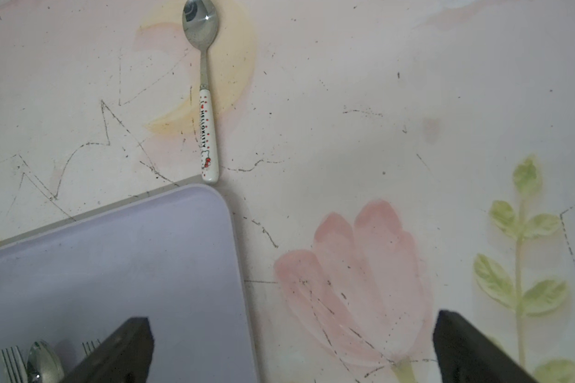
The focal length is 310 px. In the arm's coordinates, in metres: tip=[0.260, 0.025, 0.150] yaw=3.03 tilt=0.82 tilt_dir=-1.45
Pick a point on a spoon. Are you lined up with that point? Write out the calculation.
Spoon: pixel (42, 363)
Where the gripper would land, going straight down: (336, 295)
Gap right in the image ≈ -0.231 m
Gap up in the image ≈ -0.052 m
Image right, in the arm's axes = (cos(yaw), sin(yaw)) = (cos(3.03), sin(3.03)) = (-0.994, 0.111)
Image up, in the arm's axes = (-sin(yaw), cos(yaw)) = (-0.111, -0.994)
Move = gap right × image right + gap up × image up = -0.231 × (-0.994, 0.111) + (-0.052) × (-0.111, -0.994) = (0.235, 0.026) m
New position = tip + move = (0.260, 0.025) + (0.235, 0.026) = (0.495, 0.051) m
Length of the move = √(0.235² + 0.026²) = 0.236 m
Lined up (within 0.02 m)? 0.236 ≥ 0.02, so no
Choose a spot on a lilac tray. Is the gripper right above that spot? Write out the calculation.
Lilac tray: pixel (147, 259)
Where the gripper would land, going straight down: (336, 295)
Gap right in the image ≈ -0.157 m
Gap up in the image ≈ 0.022 m
Image right, in the arm's axes = (cos(yaw), sin(yaw)) = (cos(3.03), sin(3.03)) = (-0.994, 0.111)
Image up, in the arm's axes = (-sin(yaw), cos(yaw)) = (-0.111, -0.994)
Move = gap right × image right + gap up × image up = -0.157 × (-0.994, 0.111) + 0.022 × (-0.111, -0.994) = (0.154, -0.039) m
New position = tip + move = (0.260, 0.025) + (0.154, -0.039) = (0.414, -0.014) m
Length of the move = √(0.154² + (-0.039)²) = 0.159 m
Lined up (within 0.02 m)? 0.159 ≥ 0.02, so no
